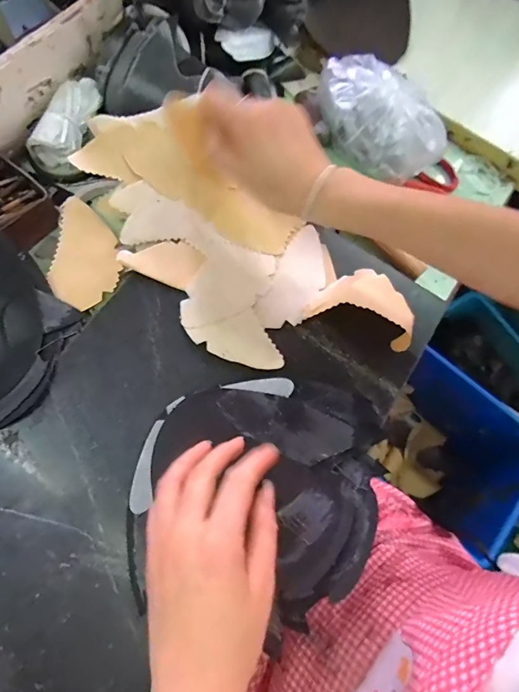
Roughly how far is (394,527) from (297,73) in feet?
1.963

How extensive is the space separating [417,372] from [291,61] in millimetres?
605

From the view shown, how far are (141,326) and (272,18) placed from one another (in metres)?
0.431

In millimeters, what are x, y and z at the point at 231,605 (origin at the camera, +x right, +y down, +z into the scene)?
(-15, 144, 216)

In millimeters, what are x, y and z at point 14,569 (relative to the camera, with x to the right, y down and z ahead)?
(-201, 183, 320)

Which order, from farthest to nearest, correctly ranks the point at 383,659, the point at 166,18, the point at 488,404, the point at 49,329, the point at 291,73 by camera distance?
the point at 488,404 → the point at 291,73 → the point at 166,18 → the point at 49,329 → the point at 383,659

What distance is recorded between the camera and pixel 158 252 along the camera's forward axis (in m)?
0.418

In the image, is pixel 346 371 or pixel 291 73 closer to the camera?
pixel 346 371

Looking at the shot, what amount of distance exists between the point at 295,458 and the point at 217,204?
28.0 cm

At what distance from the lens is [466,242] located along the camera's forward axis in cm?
30.1

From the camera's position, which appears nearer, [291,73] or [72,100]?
[72,100]

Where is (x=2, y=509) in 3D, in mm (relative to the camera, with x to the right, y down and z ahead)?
(-218, 139, 332)

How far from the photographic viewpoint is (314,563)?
303mm

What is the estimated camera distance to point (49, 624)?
1.023ft

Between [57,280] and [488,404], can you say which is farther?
[488,404]

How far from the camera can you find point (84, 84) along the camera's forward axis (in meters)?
0.469

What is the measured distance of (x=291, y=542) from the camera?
0.309 metres

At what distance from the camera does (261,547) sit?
24.3 centimetres

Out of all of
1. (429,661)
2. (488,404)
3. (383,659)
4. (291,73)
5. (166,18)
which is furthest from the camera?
(488,404)

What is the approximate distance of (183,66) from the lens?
0.466 m

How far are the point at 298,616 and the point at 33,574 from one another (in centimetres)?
21.7

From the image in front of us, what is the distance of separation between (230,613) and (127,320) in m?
0.278

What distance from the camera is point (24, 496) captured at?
1.109ft
